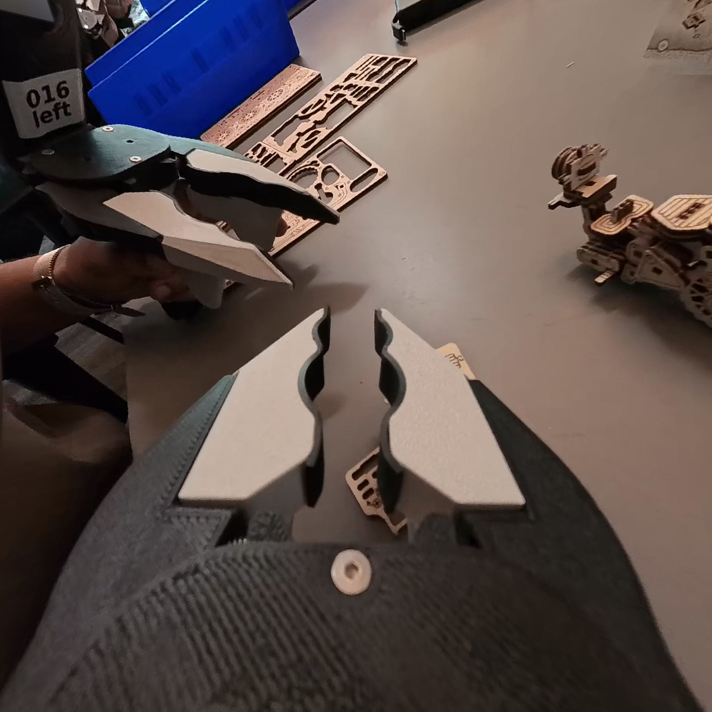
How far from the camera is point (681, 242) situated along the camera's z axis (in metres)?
0.12

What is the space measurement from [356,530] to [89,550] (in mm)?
118

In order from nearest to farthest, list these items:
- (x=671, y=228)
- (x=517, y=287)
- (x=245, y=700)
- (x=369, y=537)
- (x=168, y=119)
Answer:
(x=245, y=700) < (x=671, y=228) < (x=369, y=537) < (x=517, y=287) < (x=168, y=119)

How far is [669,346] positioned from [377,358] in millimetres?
131

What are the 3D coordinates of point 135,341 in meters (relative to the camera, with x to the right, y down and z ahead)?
(-0.192, -0.014, 0.291)

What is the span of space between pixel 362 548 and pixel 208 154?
0.790 ft

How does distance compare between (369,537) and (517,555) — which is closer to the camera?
(517,555)

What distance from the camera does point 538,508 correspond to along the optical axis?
0.06 meters

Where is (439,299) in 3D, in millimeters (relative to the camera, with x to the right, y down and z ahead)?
(49, -33, 195)

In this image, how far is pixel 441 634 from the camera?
0.05m

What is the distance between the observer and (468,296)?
0.19 metres

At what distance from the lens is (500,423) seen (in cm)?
8.1

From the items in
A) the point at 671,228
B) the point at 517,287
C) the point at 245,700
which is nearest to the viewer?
the point at 245,700

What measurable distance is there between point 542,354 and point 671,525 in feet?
0.25

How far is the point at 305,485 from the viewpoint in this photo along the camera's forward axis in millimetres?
73

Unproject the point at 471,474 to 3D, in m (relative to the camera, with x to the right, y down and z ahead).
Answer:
(0.024, 0.024, 0.070)

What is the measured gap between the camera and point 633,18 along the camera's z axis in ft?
0.79

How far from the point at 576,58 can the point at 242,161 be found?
266 mm

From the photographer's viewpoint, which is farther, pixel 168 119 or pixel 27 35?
pixel 168 119

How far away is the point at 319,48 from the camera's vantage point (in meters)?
0.46

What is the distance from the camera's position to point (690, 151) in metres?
0.18

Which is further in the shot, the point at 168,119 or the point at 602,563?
the point at 168,119

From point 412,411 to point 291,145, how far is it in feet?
1.20
